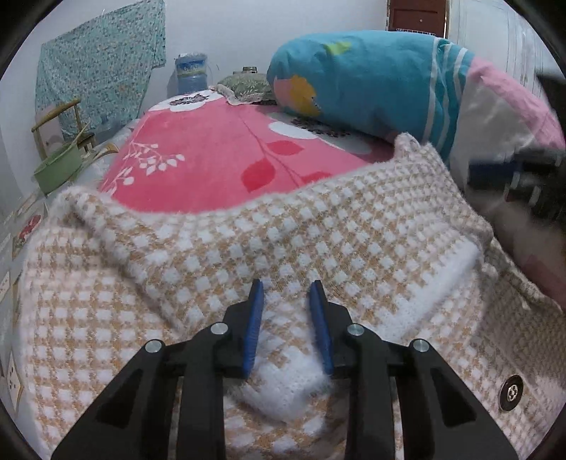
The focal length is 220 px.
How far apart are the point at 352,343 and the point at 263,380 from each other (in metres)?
0.036

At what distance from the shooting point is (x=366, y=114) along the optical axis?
248 millimetres

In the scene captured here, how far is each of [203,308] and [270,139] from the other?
0.225 meters

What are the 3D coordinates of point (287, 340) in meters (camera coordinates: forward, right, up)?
(0.080, 0.002, -0.041)

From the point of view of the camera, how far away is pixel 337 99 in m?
0.260

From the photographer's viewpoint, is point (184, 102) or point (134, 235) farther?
point (184, 102)

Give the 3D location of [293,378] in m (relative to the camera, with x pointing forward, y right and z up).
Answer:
(0.068, 0.004, -0.052)

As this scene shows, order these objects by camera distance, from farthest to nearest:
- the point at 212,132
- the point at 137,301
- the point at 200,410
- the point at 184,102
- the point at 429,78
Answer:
1. the point at 184,102
2. the point at 212,132
3. the point at 429,78
4. the point at 137,301
5. the point at 200,410

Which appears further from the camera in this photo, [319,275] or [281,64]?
[281,64]

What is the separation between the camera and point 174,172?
0.189 meters

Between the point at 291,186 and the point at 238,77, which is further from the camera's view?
the point at 238,77

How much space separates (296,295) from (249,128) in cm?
25.8

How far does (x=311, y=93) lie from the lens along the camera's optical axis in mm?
284

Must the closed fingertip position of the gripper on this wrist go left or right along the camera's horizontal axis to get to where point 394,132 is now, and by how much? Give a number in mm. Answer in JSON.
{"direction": "right", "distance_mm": 150}

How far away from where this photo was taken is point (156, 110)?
1.254 ft

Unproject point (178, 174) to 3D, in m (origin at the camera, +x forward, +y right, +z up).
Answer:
(0.186, -0.100, 0.058)

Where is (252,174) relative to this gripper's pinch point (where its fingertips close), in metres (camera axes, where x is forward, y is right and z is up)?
(0.060, -0.027, 0.090)

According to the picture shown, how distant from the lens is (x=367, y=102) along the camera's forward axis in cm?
23.0

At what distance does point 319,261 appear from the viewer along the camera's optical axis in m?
0.106

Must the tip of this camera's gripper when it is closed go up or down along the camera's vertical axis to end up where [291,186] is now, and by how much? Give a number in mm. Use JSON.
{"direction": "up", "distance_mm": 76}

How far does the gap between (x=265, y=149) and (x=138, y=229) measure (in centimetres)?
17.4

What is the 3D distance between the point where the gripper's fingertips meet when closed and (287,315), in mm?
42

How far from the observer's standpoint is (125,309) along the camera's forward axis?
75mm

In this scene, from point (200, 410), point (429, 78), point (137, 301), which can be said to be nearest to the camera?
point (200, 410)

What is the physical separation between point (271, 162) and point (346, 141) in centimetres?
14.3

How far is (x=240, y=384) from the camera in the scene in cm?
6.5

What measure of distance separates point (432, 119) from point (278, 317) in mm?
263
